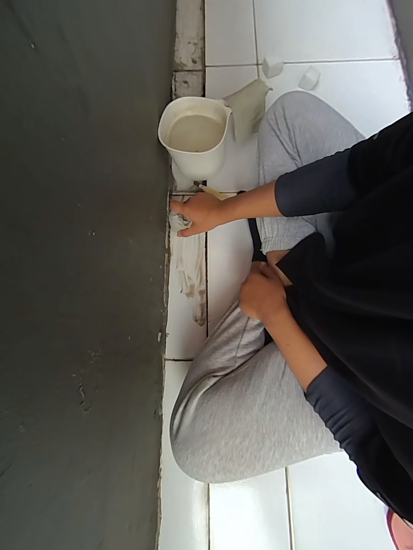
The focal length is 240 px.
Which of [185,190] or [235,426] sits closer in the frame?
[235,426]

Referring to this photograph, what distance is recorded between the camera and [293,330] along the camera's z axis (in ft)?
1.162

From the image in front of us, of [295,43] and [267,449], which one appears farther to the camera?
[295,43]

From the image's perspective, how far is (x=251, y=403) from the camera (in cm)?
34.5

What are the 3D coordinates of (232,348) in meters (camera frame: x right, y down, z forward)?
(0.044, 0.123, 0.402)

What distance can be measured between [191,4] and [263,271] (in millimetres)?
883

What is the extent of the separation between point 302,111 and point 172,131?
0.952 ft

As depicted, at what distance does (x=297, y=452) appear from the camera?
0.344m

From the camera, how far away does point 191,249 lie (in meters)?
0.582

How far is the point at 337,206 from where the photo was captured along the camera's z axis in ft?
1.125

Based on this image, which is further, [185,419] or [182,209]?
[182,209]

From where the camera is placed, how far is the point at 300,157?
1.387 feet

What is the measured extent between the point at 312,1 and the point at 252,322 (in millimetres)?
1110

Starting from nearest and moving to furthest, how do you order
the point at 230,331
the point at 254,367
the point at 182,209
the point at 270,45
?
the point at 254,367 → the point at 230,331 → the point at 182,209 → the point at 270,45

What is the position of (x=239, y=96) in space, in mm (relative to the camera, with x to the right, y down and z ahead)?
(70, -383, 515)

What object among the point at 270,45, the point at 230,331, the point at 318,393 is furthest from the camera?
the point at 270,45

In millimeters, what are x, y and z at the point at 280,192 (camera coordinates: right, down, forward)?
(123, -137, 398)

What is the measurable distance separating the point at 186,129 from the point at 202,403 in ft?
1.902

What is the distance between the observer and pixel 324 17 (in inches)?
33.62

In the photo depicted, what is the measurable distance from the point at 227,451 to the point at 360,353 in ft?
0.768

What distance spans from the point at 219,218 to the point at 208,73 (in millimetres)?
527

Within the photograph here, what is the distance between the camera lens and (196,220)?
500 mm

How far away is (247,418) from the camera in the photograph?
1.116 ft
